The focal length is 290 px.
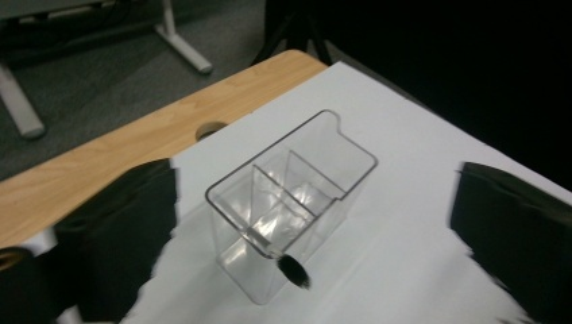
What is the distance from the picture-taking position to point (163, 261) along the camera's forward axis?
0.819 ft

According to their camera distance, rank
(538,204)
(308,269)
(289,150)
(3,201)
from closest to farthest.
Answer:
(538,204) → (289,150) → (308,269) → (3,201)

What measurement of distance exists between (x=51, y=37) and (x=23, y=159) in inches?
32.05

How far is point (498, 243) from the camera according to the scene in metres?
0.072

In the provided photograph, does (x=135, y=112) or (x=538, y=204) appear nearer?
(x=538, y=204)

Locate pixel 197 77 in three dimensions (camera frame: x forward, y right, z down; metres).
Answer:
(1.475, -0.446, -0.427)

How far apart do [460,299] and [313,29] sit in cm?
128.4

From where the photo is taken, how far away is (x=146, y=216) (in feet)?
0.239

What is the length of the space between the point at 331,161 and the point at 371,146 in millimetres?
133

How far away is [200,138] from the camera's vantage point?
37.8 centimetres

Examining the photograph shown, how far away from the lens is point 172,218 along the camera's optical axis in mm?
85

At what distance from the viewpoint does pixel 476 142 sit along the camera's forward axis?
1.304 feet

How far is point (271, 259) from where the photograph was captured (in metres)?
0.163

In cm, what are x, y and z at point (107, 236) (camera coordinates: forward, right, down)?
(5.9, -3.6, 1.5)

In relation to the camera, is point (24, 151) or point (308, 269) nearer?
point (308, 269)

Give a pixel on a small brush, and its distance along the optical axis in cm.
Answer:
(281, 254), 16.3 cm

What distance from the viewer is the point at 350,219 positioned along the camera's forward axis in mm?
298

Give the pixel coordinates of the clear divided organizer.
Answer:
(290, 203)

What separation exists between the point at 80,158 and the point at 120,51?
4.811 ft
